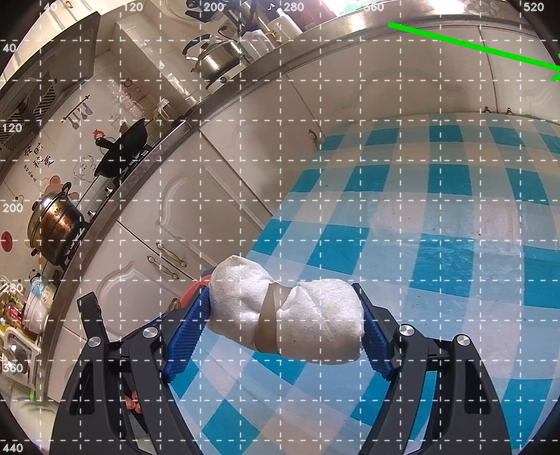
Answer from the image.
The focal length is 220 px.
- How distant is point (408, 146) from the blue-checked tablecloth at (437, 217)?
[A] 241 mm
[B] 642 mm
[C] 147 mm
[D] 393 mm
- C
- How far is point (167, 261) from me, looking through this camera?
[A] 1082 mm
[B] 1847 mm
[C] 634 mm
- C
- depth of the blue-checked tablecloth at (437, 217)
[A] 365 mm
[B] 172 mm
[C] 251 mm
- B
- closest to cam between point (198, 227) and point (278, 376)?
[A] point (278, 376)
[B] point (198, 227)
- A
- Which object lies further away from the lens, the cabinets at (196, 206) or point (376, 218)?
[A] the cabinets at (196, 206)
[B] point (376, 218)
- A
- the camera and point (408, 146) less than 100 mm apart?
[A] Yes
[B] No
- B
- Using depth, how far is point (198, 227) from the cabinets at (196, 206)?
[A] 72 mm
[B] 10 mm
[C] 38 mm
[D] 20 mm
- A
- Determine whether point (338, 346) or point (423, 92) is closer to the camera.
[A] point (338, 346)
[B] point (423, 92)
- A
